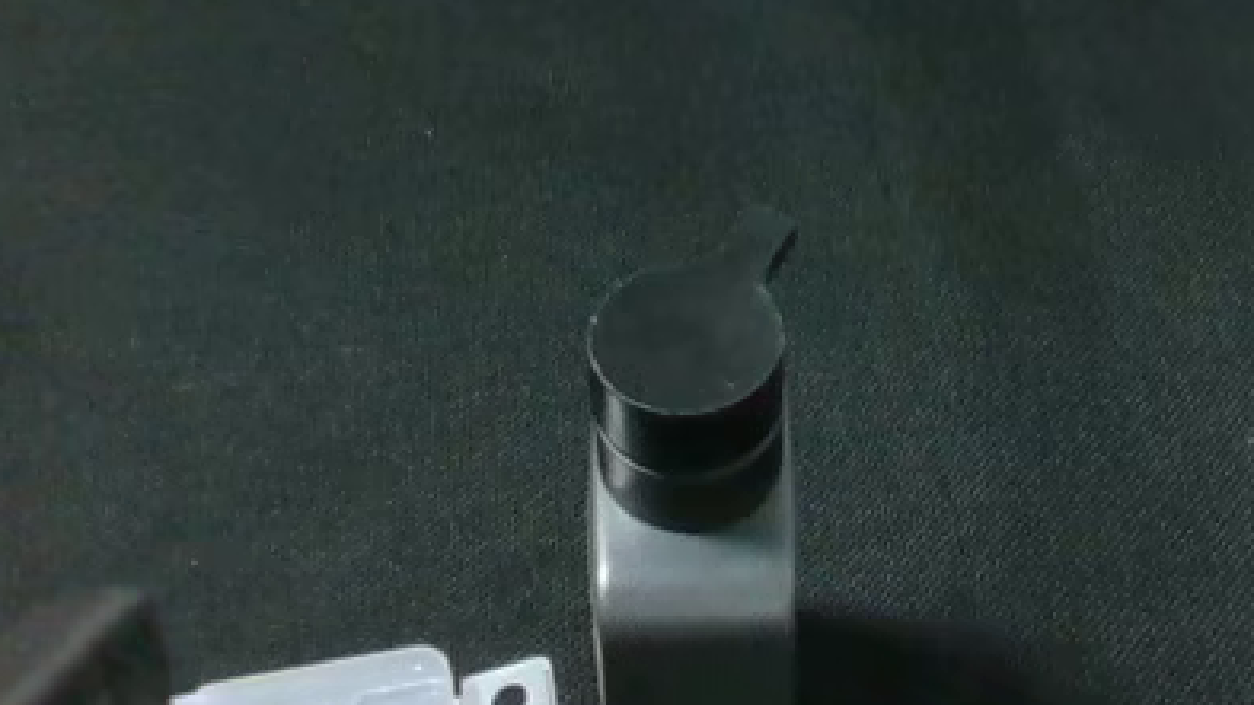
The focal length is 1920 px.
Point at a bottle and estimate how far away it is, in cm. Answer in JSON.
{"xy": [694, 483], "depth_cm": 30.3}
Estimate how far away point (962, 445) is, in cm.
45.3
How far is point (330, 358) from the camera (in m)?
0.464
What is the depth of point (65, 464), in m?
0.441
